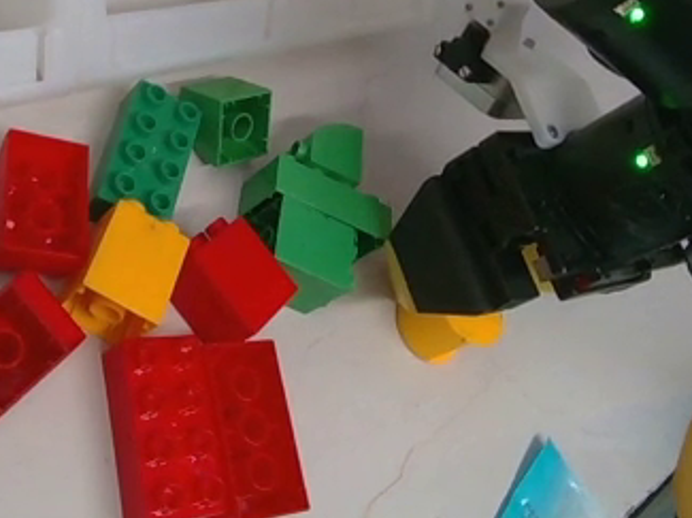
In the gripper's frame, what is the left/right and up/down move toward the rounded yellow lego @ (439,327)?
right: 8.5cm, down: 16.4cm
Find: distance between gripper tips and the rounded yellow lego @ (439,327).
approx 29.9cm
